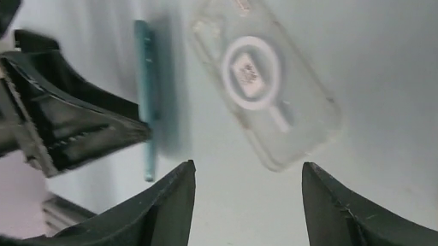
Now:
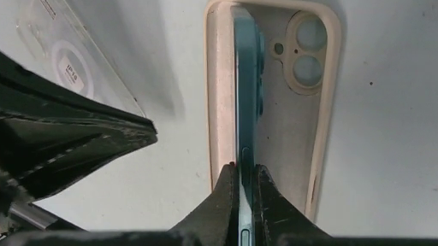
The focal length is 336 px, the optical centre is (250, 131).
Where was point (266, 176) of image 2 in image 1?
on the gripper
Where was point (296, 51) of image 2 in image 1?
out of view
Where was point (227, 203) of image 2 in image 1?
on the gripper
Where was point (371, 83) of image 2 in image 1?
out of view
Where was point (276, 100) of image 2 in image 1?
out of view
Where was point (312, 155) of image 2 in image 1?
out of view
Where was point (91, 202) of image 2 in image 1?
[223, 227]
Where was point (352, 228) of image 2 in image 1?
out of view
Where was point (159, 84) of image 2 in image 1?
[380, 76]
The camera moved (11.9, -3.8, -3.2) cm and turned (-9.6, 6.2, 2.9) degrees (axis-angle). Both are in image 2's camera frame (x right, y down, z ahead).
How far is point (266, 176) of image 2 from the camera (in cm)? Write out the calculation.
Match in image 1: it moves with the camera, so can't triangulate
Estimated depth ≈ 12.5 cm
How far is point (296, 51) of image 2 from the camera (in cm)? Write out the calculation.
Match in image 1: out of view, so can't triangulate
Estimated depth ≈ 16.8 cm
